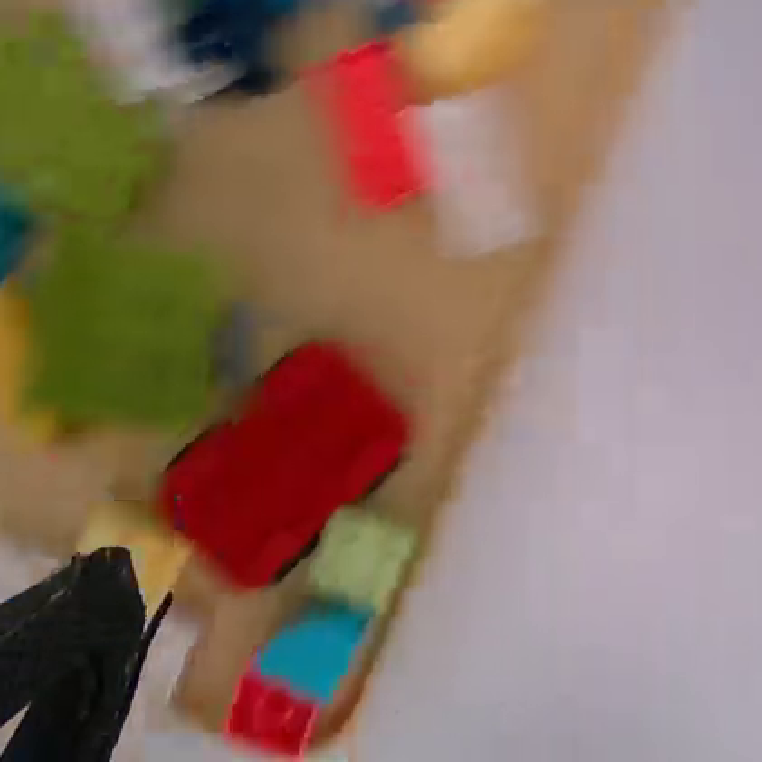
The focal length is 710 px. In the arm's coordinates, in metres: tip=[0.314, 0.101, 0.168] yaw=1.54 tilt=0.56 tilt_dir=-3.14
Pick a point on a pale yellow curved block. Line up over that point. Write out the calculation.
Pale yellow curved block: at (482, 33)
Going straight down, the gripper lands at: (491, 464)
Error right in the picture ~ -0.002 m
Error up in the picture ~ 0.165 m
Picture right, in the arm's axes = (cos(yaw), sin(yaw)) = (cos(1.54), sin(1.54)) = (0.031, 1.000)
Picture up, in the arm's axes = (-sin(yaw), cos(yaw)) = (-1.000, 0.031)
Move = error right * picture right + error up * picture up = -0.002 * (0.031, 1.000) + 0.165 * (-1.000, 0.031) = (-0.165, 0.003) m
Target = tip + move = (0.314, 0.101) + (-0.165, 0.003) = (0.149, 0.104) m
Length of the move = sqrt((-0.165)**2 + 0.003**2) = 0.165 m
Lined up to begin with (within 0.02 m)? 0.165 >= 0.02, so no
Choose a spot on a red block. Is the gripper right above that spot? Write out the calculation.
Red block: at (361, 87)
Going straight down, the gripper lands at: (491, 464)
Error right in the picture ~ -0.052 m
Error up in the picture ~ 0.152 m
Picture right, in the arm's axes = (cos(yaw), sin(yaw)) = (cos(1.54), sin(1.54)) = (0.031, 1.000)
Picture up, in the arm's axes = (-sin(yaw), cos(yaw)) = (-1.000, 0.031)
Move = error right * picture right + error up * picture up = -0.052 * (0.031, 1.000) + 0.152 * (-1.000, 0.031) = (-0.154, -0.047) m
Target = tip + move = (0.314, 0.101) + (-0.154, -0.047) = (0.160, 0.054) m
Length of the move = sqrt((-0.154)**2 + (-0.047)**2) = 0.161 m
Lined up (within 0.02 m)? 0.161 >= 0.02, so no
